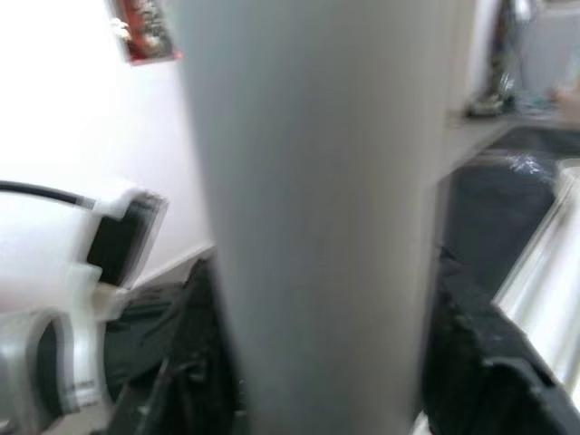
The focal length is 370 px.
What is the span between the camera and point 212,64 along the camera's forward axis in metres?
0.048

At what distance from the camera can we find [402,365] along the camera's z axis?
61 mm

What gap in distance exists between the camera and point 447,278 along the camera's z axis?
66 mm

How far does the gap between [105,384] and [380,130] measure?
184 mm

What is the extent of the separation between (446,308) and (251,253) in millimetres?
35

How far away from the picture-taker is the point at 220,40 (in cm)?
4.6

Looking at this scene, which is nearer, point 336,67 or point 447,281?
point 336,67

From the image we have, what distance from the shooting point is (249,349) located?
6.1 cm

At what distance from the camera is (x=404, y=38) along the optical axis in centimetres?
4.4

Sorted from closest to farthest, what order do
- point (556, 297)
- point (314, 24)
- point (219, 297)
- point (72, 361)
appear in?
1. point (314, 24)
2. point (219, 297)
3. point (72, 361)
4. point (556, 297)

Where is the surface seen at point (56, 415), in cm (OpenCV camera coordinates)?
(-10.7, 9.2, 16.8)

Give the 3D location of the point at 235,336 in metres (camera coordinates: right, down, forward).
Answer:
(-0.009, 0.021, 0.062)

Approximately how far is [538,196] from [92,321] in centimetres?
45.6

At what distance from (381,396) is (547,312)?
9.77 inches

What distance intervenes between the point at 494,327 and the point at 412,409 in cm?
2.1

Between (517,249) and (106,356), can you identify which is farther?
(517,249)

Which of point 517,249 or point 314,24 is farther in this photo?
point 517,249

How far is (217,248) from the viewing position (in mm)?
60

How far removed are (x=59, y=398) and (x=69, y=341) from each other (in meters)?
0.025

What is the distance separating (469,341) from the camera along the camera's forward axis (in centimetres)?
5.9

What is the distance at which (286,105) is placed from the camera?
47 millimetres

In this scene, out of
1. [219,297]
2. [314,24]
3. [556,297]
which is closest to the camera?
[314,24]

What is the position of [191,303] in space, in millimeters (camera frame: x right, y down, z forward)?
(-18, 17, 68)
